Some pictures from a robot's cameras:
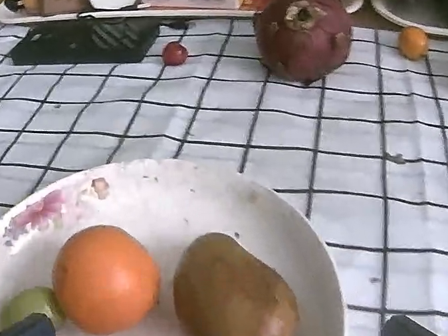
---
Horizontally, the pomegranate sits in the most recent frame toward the right.
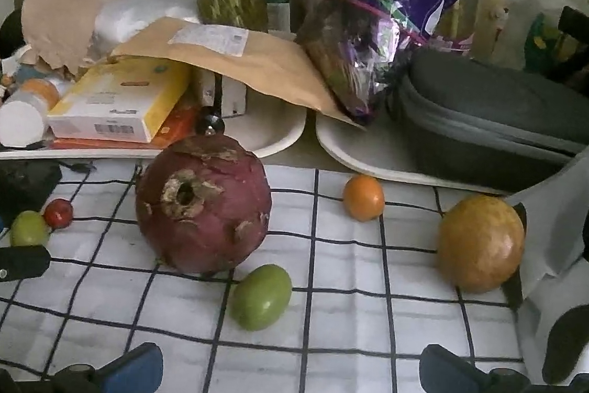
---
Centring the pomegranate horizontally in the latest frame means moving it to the right.
